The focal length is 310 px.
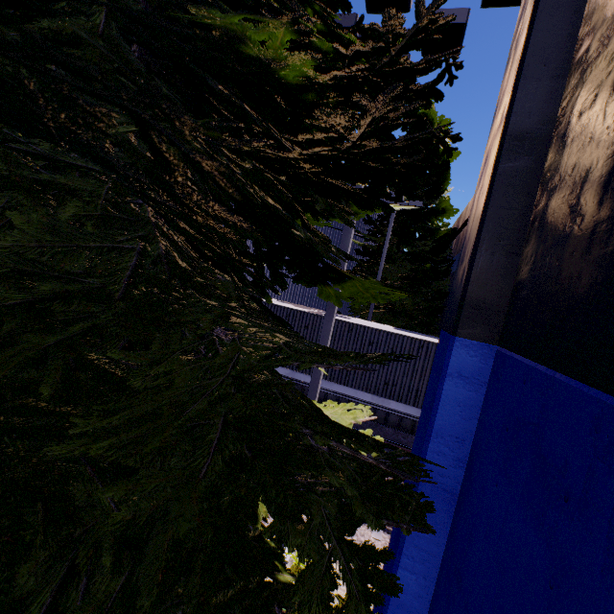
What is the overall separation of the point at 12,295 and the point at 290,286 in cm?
1730

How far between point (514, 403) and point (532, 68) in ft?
12.0

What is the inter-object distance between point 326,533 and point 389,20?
3.47 metres

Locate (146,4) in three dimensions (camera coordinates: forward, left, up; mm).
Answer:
(3498, 1831, 3449)

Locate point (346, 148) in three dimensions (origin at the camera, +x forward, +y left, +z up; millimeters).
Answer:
(1987, -258, 1028)

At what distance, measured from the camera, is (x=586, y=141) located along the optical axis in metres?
2.59

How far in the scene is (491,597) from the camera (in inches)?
94.8

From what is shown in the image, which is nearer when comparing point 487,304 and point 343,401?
point 487,304

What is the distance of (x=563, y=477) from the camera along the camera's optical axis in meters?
1.89

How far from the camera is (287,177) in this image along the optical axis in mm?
2943

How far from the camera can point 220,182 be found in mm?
678

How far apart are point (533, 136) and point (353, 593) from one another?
4.58 meters

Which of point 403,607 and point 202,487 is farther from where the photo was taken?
point 403,607

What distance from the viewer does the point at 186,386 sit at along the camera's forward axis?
124cm

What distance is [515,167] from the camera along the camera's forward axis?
3498 mm

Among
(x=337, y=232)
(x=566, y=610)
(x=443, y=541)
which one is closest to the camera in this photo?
(x=566, y=610)

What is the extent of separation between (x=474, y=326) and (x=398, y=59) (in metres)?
2.80

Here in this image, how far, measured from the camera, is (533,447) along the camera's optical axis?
2305 millimetres

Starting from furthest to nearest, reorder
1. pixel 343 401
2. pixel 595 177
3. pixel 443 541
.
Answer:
pixel 343 401
pixel 443 541
pixel 595 177

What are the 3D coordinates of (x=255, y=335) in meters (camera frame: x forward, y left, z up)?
(1.84, 0.31, -0.17)

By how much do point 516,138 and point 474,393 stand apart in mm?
2979

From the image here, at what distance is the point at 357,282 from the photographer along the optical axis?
4.21m
